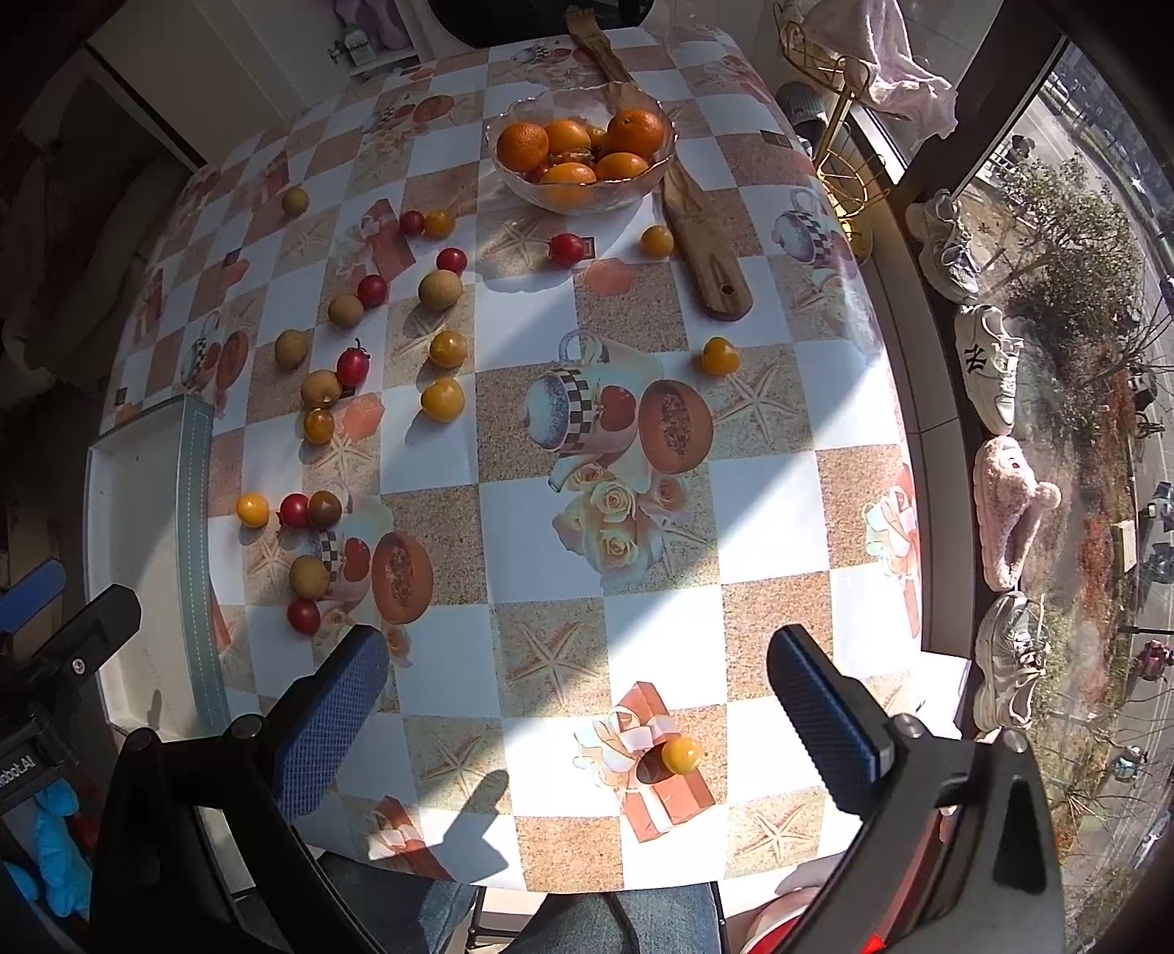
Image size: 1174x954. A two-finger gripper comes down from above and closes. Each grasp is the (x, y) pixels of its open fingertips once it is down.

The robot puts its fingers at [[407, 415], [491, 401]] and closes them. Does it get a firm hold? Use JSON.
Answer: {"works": true}

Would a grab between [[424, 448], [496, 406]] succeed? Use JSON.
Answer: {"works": false, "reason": "slips"}

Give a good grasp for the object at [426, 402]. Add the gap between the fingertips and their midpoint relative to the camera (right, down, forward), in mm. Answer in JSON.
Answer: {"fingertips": [[416, 412], [481, 397]], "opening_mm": 40, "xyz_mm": [-73, -55, 248]}

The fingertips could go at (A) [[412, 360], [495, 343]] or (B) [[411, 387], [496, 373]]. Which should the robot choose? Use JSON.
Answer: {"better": "A", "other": "slips"}

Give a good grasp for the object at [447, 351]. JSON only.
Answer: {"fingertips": [[423, 377], [480, 332]]}

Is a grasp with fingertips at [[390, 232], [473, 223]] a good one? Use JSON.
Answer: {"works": true}

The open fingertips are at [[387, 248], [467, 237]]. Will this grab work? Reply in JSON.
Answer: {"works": false, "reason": "slips"}

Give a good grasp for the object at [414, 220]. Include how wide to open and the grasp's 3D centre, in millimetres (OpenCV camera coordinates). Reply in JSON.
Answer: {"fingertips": [[415, 256], [441, 204]], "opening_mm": 51, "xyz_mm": [-105, -194, 268]}

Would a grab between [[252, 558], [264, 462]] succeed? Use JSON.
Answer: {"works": true}

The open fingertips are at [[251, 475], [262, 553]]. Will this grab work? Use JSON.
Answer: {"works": true}

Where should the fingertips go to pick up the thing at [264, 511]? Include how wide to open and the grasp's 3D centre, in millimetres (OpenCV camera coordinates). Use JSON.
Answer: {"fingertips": [[256, 542], [263, 479]], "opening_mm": 44, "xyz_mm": [-215, 7, 253]}

